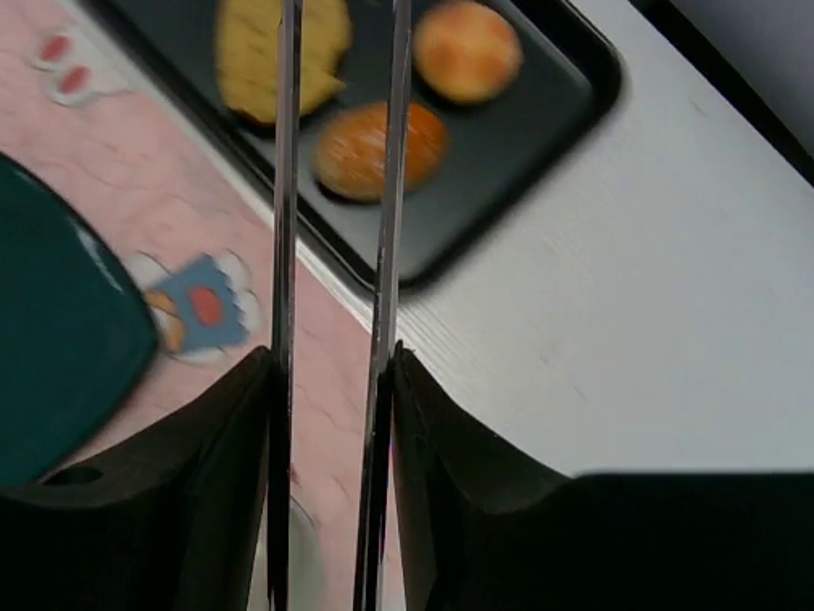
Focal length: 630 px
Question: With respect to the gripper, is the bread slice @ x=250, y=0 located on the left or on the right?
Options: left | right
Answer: left

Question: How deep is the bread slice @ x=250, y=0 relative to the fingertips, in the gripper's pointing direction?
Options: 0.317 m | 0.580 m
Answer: 0.317 m

